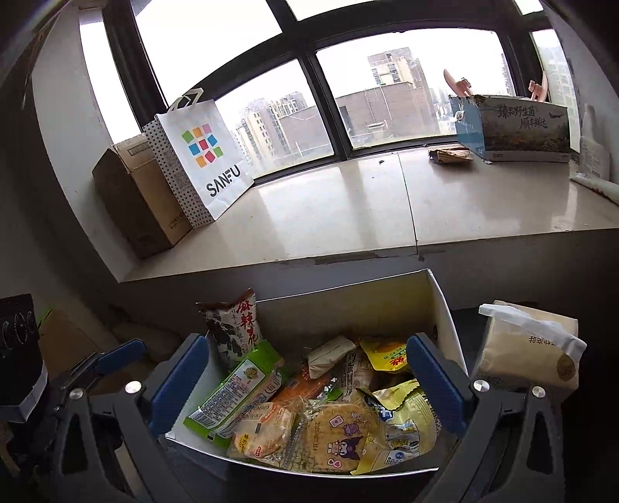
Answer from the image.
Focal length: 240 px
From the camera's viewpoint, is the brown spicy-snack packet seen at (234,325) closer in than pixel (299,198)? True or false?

true

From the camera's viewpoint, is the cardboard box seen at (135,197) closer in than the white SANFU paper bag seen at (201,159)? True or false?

true

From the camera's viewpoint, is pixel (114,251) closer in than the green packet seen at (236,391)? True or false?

false

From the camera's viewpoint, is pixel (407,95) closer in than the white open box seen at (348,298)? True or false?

false

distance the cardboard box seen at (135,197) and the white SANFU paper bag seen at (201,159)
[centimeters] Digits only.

24.6

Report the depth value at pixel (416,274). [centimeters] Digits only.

24.6

